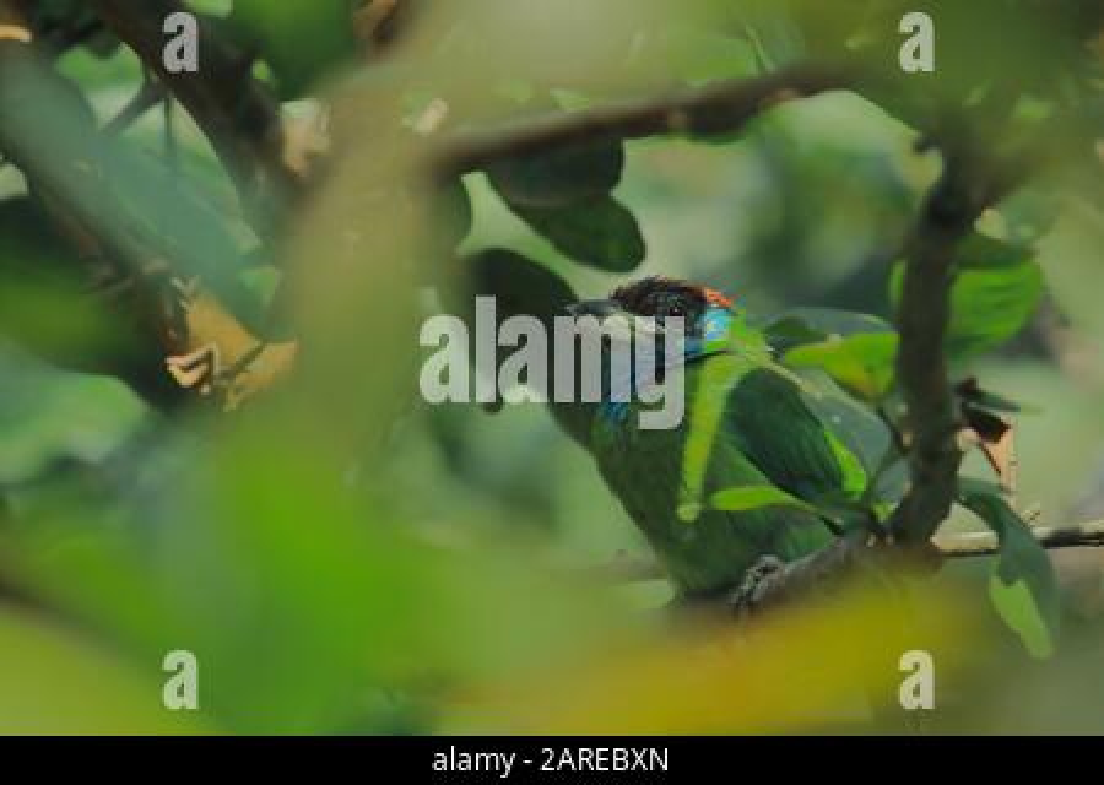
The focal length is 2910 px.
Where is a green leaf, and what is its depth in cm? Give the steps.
Pixel: (1019, 572)
Endpoints: (977, 482), (1048, 656)
Size in the image = sqrt((1048 - 977)^2 + (656 - 482)^2) = 188 px
Actual size ≈ 6.8 cm
Distance = focal length * actual size / size in the image = 2910 * 6.8 / 188 = 105.3 cm
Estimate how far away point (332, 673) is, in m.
0.766
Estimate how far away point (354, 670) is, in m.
0.765
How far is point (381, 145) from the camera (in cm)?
126.0
